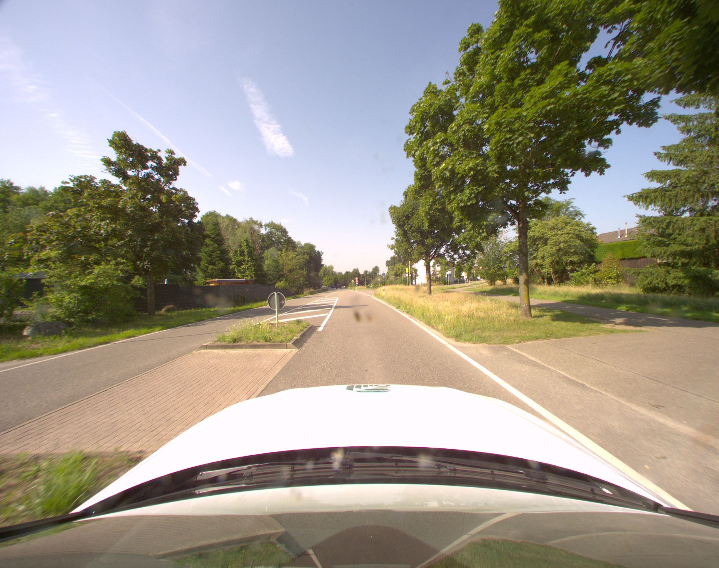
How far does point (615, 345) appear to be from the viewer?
204 inches

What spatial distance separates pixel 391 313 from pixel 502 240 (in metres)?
27.6

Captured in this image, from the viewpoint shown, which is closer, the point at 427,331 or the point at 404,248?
the point at 427,331

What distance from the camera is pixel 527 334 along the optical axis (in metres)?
6.45

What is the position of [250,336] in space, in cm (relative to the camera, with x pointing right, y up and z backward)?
(-279, -131, -659)

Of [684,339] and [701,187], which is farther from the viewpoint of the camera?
[701,187]

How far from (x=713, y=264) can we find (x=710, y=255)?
112cm

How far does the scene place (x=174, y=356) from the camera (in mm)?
5446

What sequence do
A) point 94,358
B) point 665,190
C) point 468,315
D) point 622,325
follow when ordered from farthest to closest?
1. point 665,190
2. point 468,315
3. point 622,325
4. point 94,358

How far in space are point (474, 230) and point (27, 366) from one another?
10106 mm

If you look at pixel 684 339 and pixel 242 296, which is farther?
pixel 242 296

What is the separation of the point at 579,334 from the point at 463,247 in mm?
16895

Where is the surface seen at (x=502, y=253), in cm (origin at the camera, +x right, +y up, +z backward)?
(1681, 348, -3279)

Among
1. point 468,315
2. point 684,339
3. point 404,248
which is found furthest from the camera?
point 404,248

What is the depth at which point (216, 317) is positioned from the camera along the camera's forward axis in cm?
1269

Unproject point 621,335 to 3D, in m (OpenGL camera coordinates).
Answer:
(5.65, -1.15, -5.92)

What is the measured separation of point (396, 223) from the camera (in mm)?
21183

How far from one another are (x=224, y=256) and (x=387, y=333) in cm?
2727

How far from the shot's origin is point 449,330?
738 cm

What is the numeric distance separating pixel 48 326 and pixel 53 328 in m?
0.13

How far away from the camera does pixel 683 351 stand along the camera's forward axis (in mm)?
4513

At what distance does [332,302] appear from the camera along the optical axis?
62.2 ft

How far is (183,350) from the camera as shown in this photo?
19.7 ft
